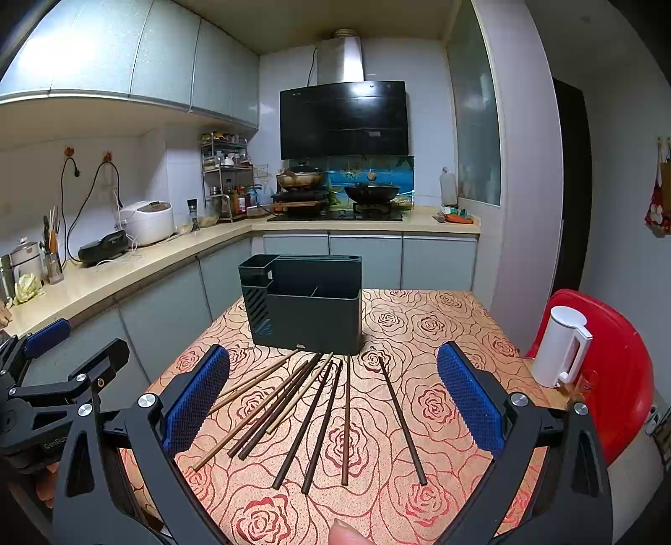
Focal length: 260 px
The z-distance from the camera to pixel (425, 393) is 34.5 centimeters.
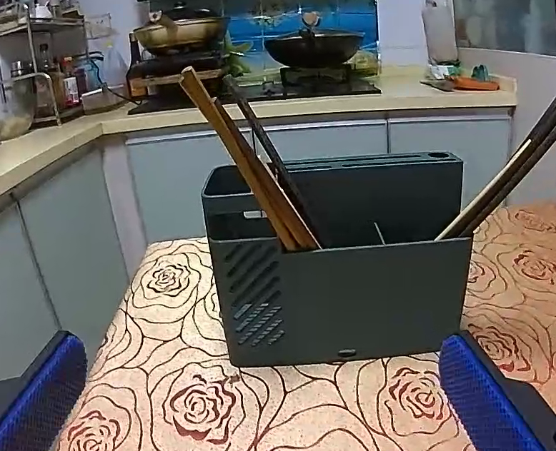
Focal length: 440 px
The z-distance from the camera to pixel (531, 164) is 28.8 centimeters.
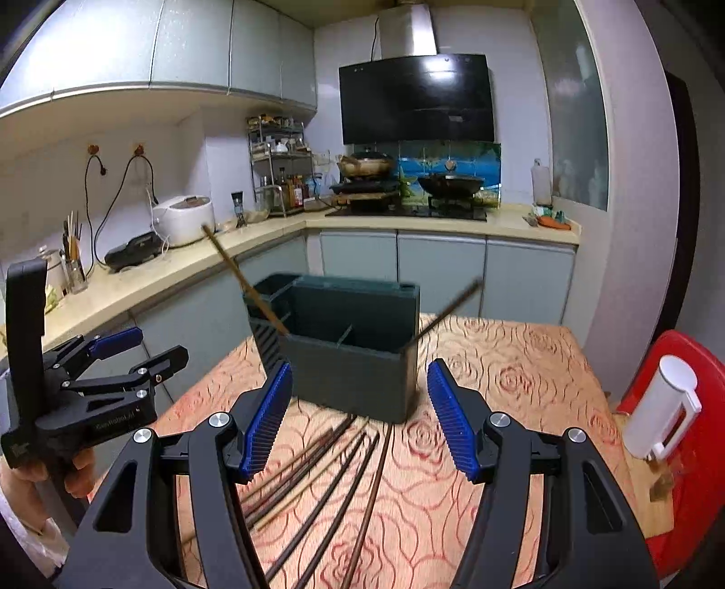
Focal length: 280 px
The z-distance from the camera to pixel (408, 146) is 144.0 centimeters.
